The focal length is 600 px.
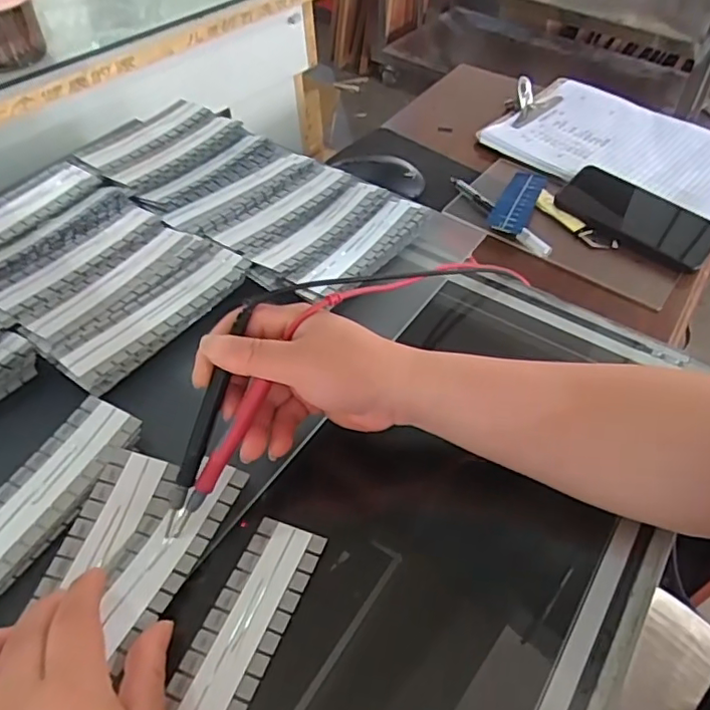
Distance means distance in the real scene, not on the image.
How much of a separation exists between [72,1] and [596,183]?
64.1cm

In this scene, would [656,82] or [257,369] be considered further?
[656,82]

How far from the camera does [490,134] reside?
759mm

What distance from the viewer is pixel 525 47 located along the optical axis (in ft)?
8.430

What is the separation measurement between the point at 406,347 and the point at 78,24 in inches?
25.79

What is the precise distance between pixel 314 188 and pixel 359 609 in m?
0.729

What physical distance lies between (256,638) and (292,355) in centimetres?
14.1

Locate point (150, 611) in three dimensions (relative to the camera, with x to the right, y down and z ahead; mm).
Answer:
(-100, 126, 304)

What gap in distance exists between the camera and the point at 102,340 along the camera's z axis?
0.407 m

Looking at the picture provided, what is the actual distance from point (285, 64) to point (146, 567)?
0.751 m

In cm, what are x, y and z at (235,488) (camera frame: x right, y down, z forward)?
(-6.7, 7.6, 34.8)

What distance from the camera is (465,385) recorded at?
32.0 cm

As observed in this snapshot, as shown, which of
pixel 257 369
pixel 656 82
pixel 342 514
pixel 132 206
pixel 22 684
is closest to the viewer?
pixel 22 684

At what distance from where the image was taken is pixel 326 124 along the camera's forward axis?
5.706ft

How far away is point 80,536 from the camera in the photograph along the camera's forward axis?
32.9 cm

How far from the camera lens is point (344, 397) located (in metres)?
0.312

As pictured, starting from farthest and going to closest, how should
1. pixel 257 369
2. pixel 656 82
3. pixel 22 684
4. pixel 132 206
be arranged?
pixel 656 82, pixel 132 206, pixel 257 369, pixel 22 684

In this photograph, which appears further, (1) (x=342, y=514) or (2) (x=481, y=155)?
(1) (x=342, y=514)

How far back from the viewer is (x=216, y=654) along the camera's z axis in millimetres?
296

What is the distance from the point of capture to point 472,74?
3.092ft

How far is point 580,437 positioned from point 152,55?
0.551 m

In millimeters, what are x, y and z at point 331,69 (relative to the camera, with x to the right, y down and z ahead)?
(-88, -1161, 2448)

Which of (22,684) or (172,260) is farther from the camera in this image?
(172,260)
